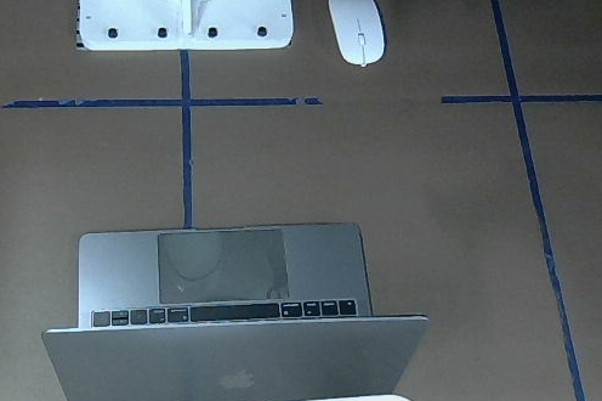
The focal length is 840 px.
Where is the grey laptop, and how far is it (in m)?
(182, 316), 0.872 m
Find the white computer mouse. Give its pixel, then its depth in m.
(357, 20), 1.027 m
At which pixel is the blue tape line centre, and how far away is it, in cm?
(187, 154), 96.5 cm
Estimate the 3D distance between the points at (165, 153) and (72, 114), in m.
0.122
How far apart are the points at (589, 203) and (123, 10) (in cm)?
60.3
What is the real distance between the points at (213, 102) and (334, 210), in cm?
20.4
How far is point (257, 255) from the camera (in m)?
0.908
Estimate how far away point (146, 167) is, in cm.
96.1
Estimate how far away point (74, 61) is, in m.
1.016
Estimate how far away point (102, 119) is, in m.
0.979
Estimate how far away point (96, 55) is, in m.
1.021
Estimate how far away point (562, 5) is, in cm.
108.8
